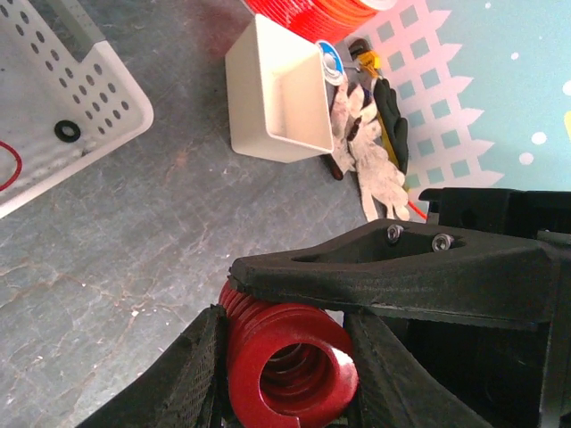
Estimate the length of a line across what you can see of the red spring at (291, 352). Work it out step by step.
Real span ≈ 3.0 cm
Edge pixels: (227, 360), (350, 346)
Span in pixels = √((350 - 227)² + (360 - 346)²) = 124 px
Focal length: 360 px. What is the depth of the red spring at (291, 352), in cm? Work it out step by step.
Distance from the camera = focal length · real span / span in pixels = 360 · 3.0 / 124 = 8.7 cm
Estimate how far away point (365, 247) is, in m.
0.130
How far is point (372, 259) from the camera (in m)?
0.132
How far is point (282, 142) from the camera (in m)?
0.378
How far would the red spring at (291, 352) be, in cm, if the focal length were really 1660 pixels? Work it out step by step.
Distance from the camera = focal length · real span / span in pixels = 1660 · 3.0 / 124 = 40.2 cm
